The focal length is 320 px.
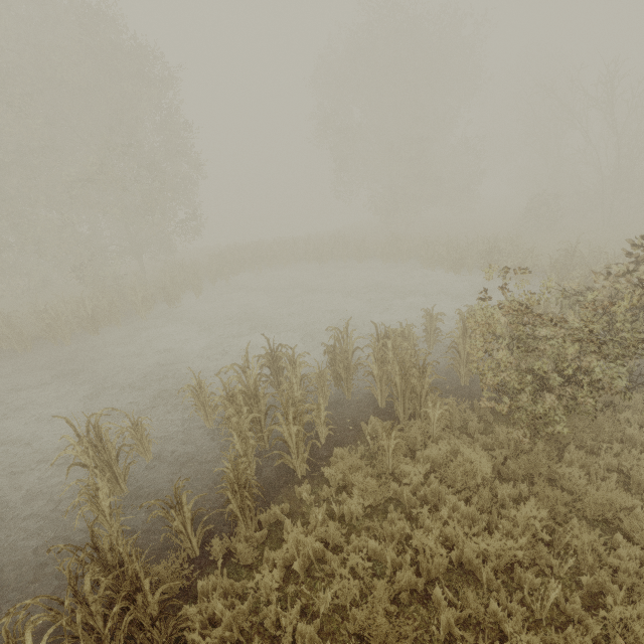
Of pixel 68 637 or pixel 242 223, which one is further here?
pixel 242 223

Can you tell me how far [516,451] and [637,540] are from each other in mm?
1934

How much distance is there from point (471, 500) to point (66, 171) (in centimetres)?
2299

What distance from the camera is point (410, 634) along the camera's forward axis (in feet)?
12.1

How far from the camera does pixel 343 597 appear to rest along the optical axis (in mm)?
4188

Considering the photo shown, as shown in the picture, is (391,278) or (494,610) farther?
(391,278)

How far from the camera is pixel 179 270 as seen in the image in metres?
20.4

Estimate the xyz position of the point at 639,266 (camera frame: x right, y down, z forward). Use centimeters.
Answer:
(631, -111, 640)

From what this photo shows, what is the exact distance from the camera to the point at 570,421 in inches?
238

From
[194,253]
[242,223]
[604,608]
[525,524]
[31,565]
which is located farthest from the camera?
[242,223]

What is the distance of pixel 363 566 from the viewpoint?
4.62 meters

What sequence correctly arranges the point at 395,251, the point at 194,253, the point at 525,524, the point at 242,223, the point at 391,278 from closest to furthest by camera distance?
the point at 525,524, the point at 391,278, the point at 395,251, the point at 194,253, the point at 242,223

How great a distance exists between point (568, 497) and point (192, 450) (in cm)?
711

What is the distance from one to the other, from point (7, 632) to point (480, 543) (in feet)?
16.9

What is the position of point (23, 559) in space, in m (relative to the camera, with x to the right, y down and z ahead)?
(-4.98, 3.98, 5.38)

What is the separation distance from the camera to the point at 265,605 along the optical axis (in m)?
4.37

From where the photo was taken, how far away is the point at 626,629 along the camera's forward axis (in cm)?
361

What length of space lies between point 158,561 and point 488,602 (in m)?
4.81

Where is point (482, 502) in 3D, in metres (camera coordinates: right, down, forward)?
(2.56, 2.89, 5.14)

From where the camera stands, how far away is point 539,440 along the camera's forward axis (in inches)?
225

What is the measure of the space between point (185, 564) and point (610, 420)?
317 inches

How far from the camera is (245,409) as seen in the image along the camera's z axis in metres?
6.36
